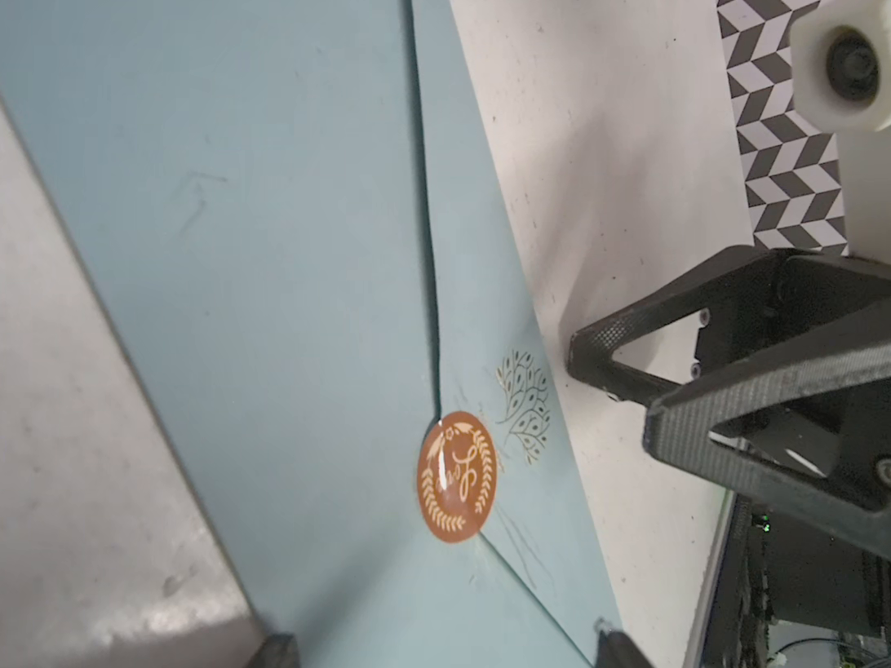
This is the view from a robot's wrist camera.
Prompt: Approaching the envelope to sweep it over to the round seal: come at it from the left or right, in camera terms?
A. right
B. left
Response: B.

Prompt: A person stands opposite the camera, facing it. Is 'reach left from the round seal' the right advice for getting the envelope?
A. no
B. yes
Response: A.

